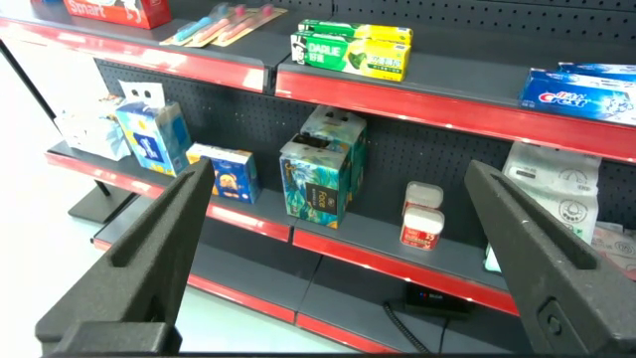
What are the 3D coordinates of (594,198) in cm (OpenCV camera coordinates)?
(55.7, 2.9, 65.8)

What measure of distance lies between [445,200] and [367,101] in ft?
1.472

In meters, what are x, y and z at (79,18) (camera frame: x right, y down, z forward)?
(-0.499, -0.343, 0.667)

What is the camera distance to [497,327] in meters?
0.922

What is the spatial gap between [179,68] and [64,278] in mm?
992

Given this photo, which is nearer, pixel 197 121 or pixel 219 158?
pixel 219 158

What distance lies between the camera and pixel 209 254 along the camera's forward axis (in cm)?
107.5

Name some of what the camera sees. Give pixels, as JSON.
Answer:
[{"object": "black cable", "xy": [399, 324]}]

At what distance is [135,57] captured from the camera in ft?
1.894

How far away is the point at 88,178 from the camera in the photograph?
1485mm

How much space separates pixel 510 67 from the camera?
0.506 meters

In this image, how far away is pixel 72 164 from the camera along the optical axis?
93.1 cm

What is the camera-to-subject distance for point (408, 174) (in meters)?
0.835

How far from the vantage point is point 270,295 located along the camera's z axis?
38.29 inches

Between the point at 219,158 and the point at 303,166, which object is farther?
the point at 219,158

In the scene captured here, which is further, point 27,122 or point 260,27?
point 27,122

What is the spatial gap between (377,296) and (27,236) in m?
1.322

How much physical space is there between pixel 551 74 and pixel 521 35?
251 millimetres
